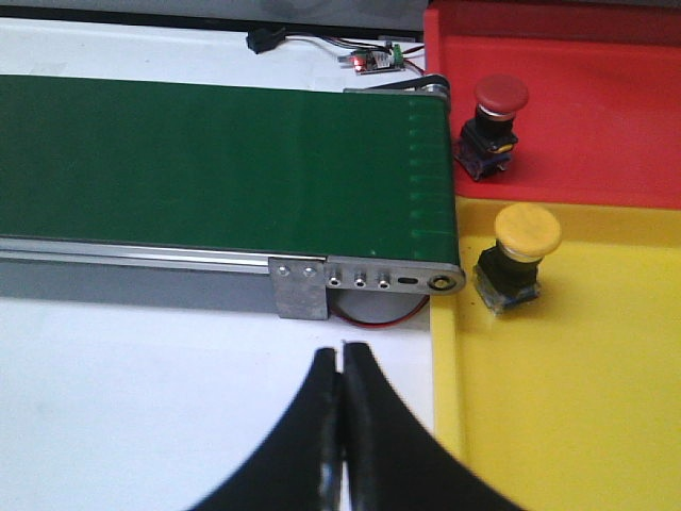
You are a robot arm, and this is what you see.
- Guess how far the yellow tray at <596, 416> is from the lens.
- The camera is separated from the yellow tray at <596, 416> by 31.3cm.
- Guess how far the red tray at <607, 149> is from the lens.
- The camera is separated from the red tray at <607, 149> by 44.1cm.
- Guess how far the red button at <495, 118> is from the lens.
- The camera is separated from the red button at <495, 118> by 37.4cm.
